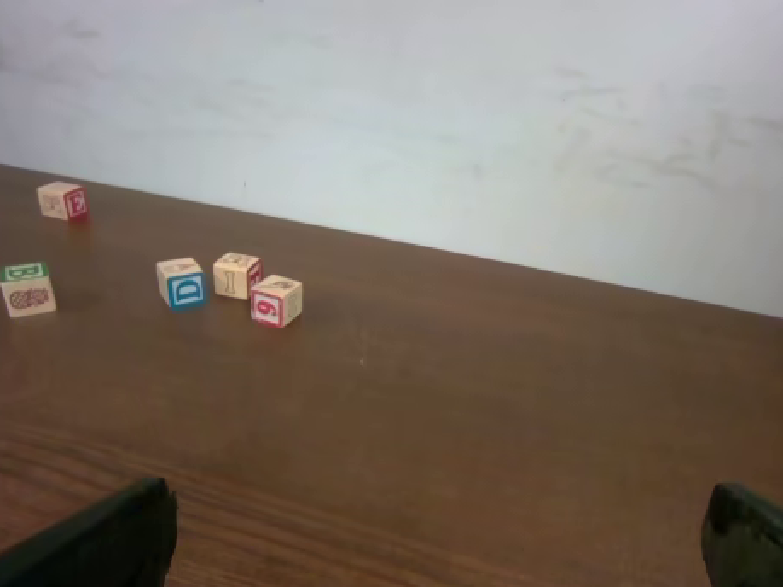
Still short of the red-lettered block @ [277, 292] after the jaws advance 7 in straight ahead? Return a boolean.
true
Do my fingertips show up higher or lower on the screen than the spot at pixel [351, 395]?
lower
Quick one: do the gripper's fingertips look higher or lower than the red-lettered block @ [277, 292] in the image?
lower
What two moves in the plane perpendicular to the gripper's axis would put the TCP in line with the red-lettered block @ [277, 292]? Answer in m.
0.131 to the left, 0.105 down
